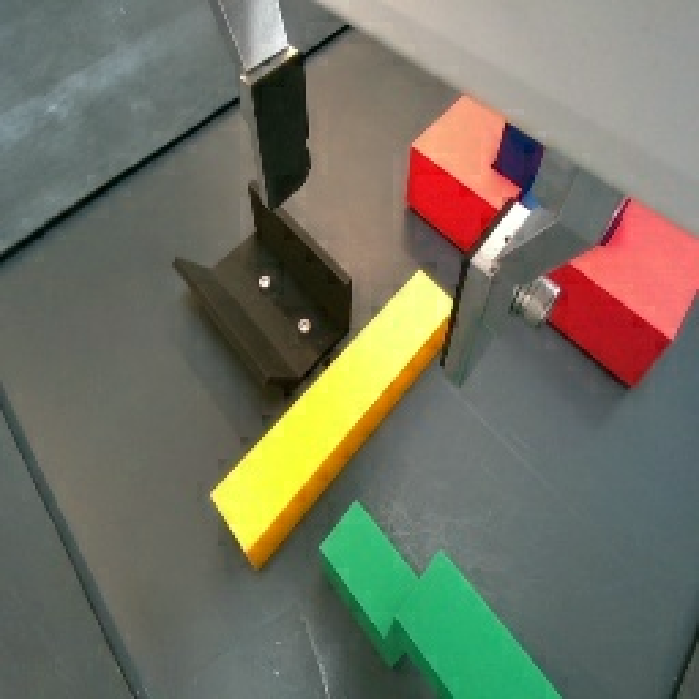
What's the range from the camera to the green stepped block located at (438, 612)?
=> About 17.6 centimeters.
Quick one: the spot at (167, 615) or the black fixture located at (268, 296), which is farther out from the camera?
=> The black fixture located at (268, 296).
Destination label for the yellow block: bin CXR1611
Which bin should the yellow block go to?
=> Bin CXR1611
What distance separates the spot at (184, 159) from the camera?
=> About 45.5 centimeters.
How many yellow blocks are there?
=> There is one yellow block.
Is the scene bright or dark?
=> Fairly bright, with soft light
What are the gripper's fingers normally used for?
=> Grasping and holding objects
